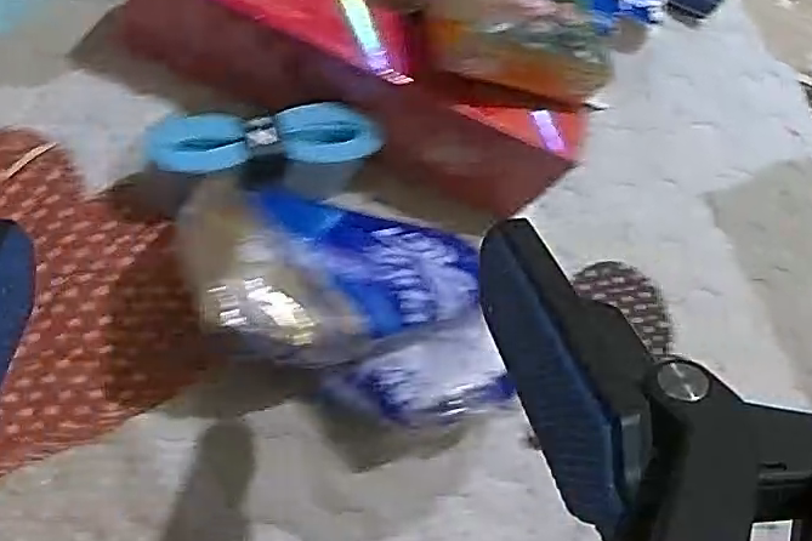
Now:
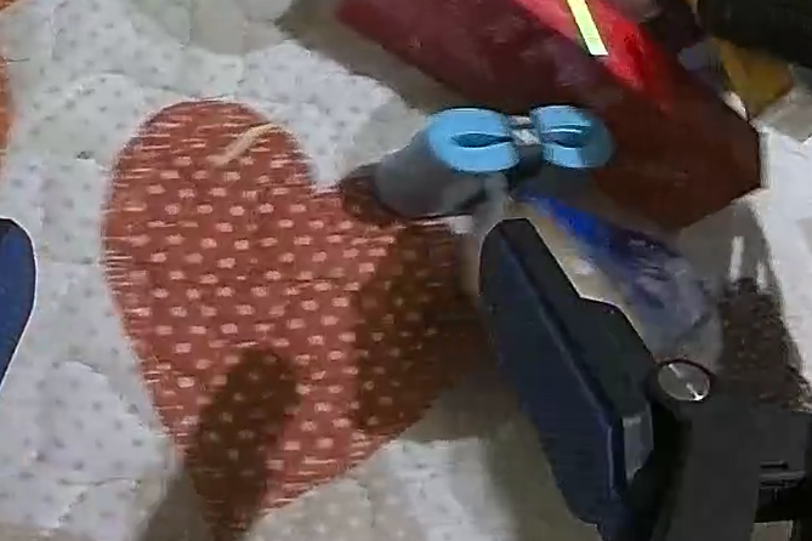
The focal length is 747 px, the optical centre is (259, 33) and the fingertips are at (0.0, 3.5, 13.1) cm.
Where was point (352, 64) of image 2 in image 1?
[137, 85]
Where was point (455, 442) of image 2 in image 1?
[211, 418]
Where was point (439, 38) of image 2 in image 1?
[216, 52]
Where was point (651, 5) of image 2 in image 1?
out of view
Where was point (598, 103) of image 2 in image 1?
[360, 98]
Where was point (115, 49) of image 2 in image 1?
out of view
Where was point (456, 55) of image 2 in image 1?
[236, 65]
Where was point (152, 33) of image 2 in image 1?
out of view
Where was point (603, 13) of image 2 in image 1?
[376, 10]
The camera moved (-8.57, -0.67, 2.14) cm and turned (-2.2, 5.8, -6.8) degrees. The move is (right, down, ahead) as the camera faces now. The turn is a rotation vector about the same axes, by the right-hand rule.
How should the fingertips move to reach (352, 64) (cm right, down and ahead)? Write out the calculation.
In image 1: (137, 85)
Lens distortion: small
With the camera's turn undone = (137, 85) rotated by (2.2, -5.8, 6.8) degrees = (54, 37)
Disparity in x = 54 - 352 = -298 px
Pixels from centre = 54 - 259 = -205 px
Depth = (focal length * move right - pixels from centre * move ahead) / disparity = (747 * (-8.57) - (-205) * 2.14) / (-298) = (-6401.79 - (-438.7)) / (-298) = -5963.09 / (-298) = 20.0 cm
Right of the camera = (x - centre x) * depth / focal length = (352 - 259) * 20.0 / 747 = 2.5 cm
Down from the camera = (y - centre y) * depth / focal length = (64 - 33) * 20.0 / 747 = 0.8 cm
Offset = (right, down, depth) - fingertips = (2.5, 0.8, 20.0) - (0.0, 3.5, 13.1) = (2.5, -2.7, 6.9) cm
Between the fingers? no
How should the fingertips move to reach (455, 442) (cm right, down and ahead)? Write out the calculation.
In image 1: (211, 418)
Lens distortion: too large to triangulate
Depth ~ 14.9 cm
Right of the camera ~ 4.5 cm
Down from the camera ~ 9.4 cm
Offset = (right, down, depth) - fingertips = (4.5, 9.4, 14.9) - (0.0, 3.5, 13.1) = (4.5, 5.9, 1.8) cm
Between the fingers? no
